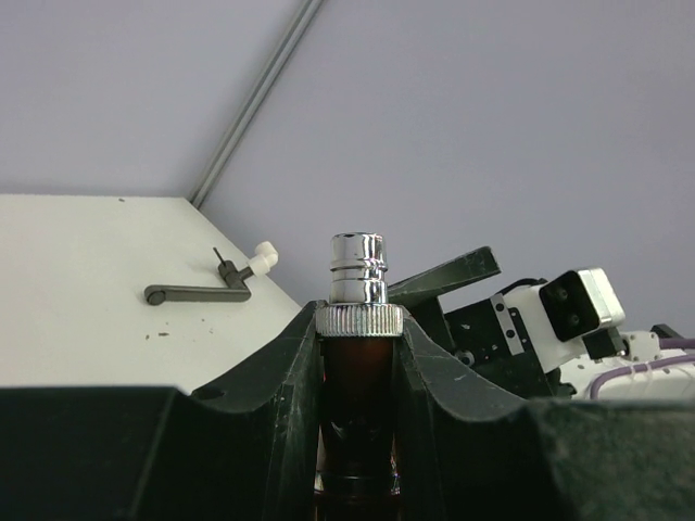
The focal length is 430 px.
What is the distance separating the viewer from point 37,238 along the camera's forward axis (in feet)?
1.890

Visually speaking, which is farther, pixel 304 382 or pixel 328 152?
pixel 328 152

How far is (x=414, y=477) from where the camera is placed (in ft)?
0.284

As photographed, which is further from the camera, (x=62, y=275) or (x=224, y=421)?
(x=62, y=275)

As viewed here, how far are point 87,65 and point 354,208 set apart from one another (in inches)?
19.50

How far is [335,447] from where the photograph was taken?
0.351ft

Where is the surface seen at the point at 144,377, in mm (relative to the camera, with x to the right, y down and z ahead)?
(-250, 139, 505)

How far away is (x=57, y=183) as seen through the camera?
2.216 ft

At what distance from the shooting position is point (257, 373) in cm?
8.6

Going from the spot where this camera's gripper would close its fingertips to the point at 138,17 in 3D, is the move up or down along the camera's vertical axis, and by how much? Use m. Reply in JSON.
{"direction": "up", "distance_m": 0.364}

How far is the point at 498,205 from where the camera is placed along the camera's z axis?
2.516ft

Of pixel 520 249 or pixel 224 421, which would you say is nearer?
pixel 224 421

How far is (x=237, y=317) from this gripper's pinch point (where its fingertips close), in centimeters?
60.6

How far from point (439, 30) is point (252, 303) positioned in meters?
0.606

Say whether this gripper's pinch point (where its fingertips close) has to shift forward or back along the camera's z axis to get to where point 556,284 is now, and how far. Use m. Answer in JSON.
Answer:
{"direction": "forward", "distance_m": 0.138}

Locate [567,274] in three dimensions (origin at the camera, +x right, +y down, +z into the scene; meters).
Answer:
(0.142, 0.009, 0.280)

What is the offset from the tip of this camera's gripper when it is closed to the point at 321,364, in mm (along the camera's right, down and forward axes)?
(-9, 8, -37)

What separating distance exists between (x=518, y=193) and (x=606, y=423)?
782mm

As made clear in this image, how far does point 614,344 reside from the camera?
0.857ft

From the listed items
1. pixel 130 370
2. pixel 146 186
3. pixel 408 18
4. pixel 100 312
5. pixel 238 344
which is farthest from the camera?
pixel 146 186

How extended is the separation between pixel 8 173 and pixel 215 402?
28.71 inches

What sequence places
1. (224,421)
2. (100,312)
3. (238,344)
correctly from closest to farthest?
1. (224,421)
2. (100,312)
3. (238,344)

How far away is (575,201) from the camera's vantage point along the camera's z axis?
723mm

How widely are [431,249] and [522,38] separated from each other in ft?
1.308

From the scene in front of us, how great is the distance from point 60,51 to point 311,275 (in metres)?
0.558

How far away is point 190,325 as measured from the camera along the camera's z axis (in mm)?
629

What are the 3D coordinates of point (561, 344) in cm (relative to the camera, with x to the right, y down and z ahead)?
(14.1, 5.6, 28.5)
